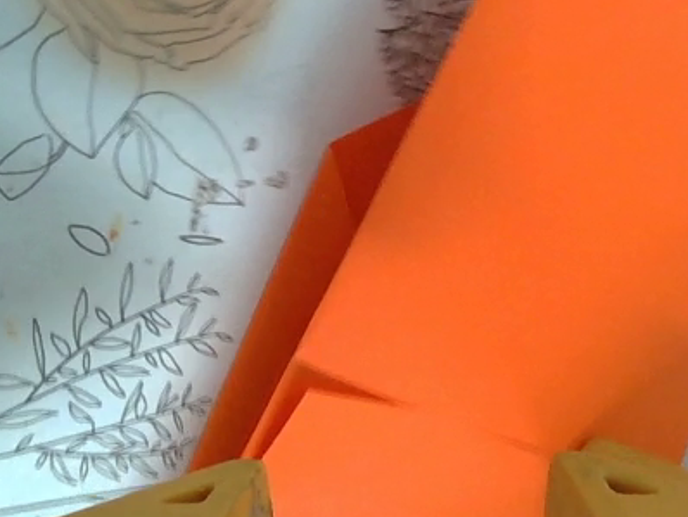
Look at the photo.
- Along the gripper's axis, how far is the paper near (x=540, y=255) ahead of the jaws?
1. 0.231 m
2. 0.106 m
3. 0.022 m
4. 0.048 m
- 4
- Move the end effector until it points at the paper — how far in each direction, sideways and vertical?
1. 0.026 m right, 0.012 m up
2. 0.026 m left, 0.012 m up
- 1
